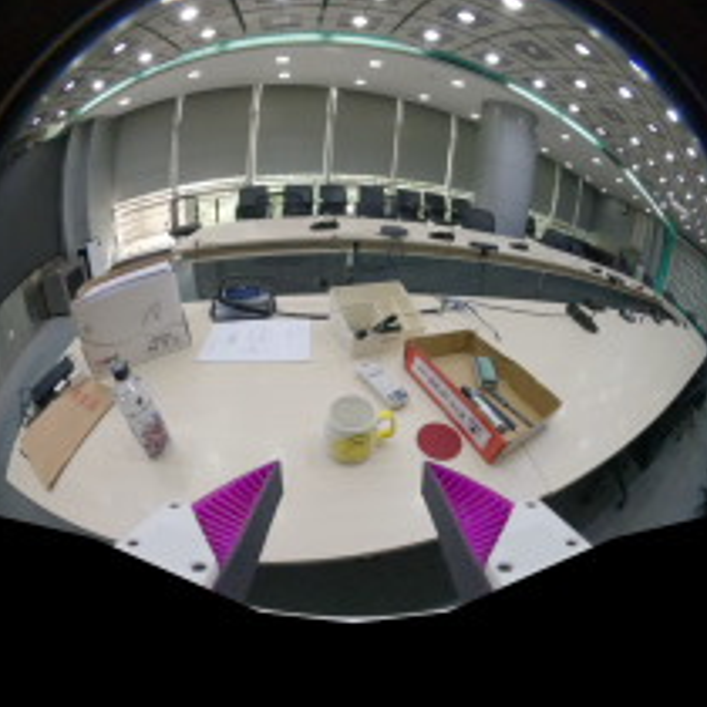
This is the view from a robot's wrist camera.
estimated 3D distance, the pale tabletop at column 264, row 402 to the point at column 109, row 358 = 0.46 meters
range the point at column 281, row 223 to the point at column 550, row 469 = 2.48 meters
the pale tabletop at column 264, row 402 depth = 0.58 meters
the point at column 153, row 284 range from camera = 0.56 meters
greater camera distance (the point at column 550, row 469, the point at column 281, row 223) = the point at column 281, row 223
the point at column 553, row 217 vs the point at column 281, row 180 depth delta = 1.72 meters
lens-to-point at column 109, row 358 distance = 0.56 meters
